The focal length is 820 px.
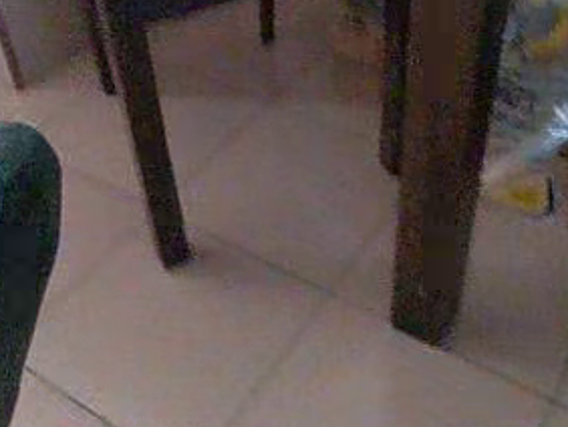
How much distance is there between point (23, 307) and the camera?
0.09m

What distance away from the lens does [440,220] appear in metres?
0.80

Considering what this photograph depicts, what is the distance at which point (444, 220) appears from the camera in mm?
801

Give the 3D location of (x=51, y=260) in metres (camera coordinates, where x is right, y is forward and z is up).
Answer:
(-0.029, 0.104, -0.006)

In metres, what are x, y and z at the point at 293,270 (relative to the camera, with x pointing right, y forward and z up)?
(0.011, 1.015, -0.068)

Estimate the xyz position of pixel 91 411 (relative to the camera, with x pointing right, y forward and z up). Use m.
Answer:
(-0.207, 0.908, -0.212)

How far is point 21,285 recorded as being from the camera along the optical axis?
0.295ft

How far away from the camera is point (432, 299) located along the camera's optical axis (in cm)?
88.8

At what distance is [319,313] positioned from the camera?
3.189 ft

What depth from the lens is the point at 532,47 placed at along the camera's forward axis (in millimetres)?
893

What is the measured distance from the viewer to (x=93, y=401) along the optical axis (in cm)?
91.3

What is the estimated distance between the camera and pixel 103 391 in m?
0.92

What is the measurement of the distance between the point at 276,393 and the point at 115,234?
0.30 m
